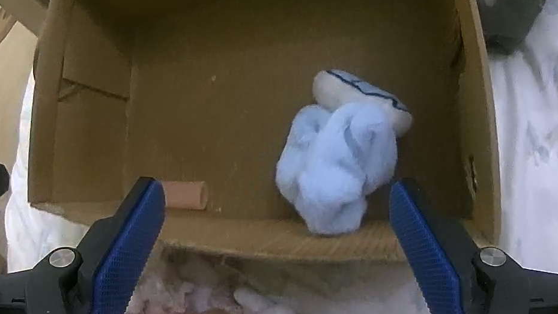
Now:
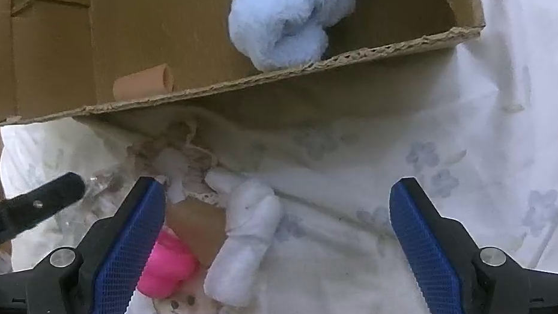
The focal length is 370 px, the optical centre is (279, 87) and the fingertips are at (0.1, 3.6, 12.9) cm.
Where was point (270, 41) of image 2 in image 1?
[329, 218]
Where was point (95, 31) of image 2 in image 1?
[130, 126]
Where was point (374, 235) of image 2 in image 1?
out of view
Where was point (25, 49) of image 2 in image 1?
[65, 137]
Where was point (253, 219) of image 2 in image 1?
out of view
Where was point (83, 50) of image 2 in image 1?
[116, 142]
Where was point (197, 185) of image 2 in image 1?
[224, 298]
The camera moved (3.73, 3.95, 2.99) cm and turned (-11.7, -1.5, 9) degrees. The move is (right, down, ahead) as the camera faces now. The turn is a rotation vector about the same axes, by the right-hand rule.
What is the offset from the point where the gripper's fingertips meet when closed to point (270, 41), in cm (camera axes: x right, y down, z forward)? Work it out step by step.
In image 1: (329, 218)
Lens distortion: too large to triangulate
Depth by eye ~ 14.6 cm
Right of the camera = (x - centre x) * depth / focal length = (270 - 279) * 14.6 / 370 = -0.4 cm
Down from the camera = (y - centre y) * depth / focal length = (41 - 87) * 14.6 / 370 = -1.8 cm
From the fingertips = (right, down, depth) - fingertips = (-0.4, -1.8, 14.6) - (0.1, 3.6, 12.9) = (-0.5, -5.4, 1.7) cm
Between the fingers? no
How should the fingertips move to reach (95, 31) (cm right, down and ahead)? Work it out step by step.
In image 1: (130, 126)
Lens distortion: too large to triangulate
Depth by eye ~ 29.1 cm
Right of the camera ~ -16.1 cm
Down from the camera ~ -4.9 cm
From the fingertips = (right, down, depth) - fingertips = (-16.1, -4.9, 29.1) - (0.1, 3.6, 12.9) = (-16.2, -8.5, 16.2) cm
Between the fingers? no
